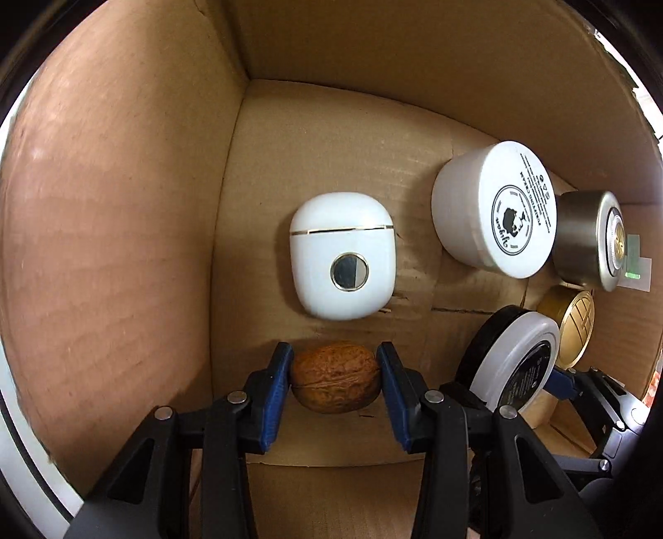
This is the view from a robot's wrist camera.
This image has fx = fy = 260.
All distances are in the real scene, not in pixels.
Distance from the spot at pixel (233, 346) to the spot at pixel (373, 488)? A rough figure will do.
Just about 0.13 metres.

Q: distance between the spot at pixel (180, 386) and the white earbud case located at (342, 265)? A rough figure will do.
They're about 0.08 metres apart.

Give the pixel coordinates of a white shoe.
The camera can't see the white shoe from here.

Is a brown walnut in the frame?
yes

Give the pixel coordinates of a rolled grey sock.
I don't see a rolled grey sock.

